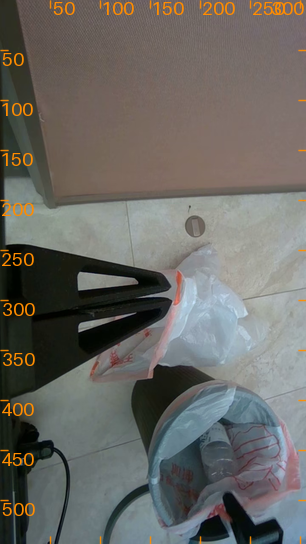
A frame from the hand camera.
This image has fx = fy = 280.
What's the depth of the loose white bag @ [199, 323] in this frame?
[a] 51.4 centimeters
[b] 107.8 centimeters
a
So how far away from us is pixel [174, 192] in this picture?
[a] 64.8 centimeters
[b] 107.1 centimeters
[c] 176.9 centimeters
a
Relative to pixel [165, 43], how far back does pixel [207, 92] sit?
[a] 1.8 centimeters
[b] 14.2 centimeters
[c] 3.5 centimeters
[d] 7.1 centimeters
d
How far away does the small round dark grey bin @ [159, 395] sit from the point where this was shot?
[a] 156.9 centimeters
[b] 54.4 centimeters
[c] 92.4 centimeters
b
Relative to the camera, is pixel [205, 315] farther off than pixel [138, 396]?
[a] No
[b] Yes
a
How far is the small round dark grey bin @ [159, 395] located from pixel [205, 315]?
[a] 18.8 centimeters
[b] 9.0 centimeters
a
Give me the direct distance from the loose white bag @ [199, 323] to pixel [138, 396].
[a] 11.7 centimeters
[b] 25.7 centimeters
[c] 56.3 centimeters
b
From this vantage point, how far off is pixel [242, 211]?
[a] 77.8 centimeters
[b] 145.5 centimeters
a
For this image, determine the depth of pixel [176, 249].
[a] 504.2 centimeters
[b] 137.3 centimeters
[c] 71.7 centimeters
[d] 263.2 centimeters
c
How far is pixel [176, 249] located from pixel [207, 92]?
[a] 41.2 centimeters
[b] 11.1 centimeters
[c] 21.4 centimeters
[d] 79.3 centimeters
a
